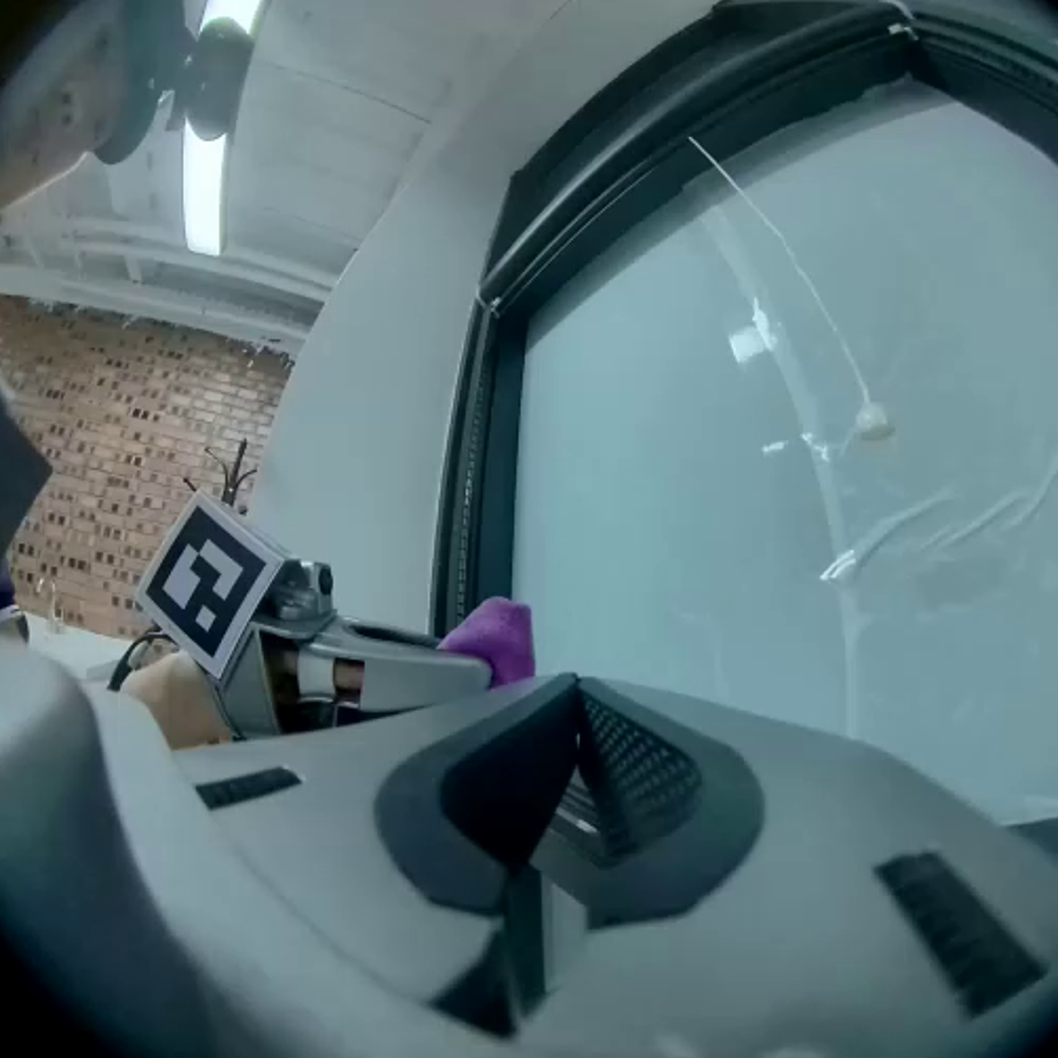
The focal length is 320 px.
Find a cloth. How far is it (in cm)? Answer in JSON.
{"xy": [492, 635], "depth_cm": 19.2}
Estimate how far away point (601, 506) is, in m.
0.349
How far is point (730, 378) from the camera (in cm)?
25.4
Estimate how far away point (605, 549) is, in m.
0.335
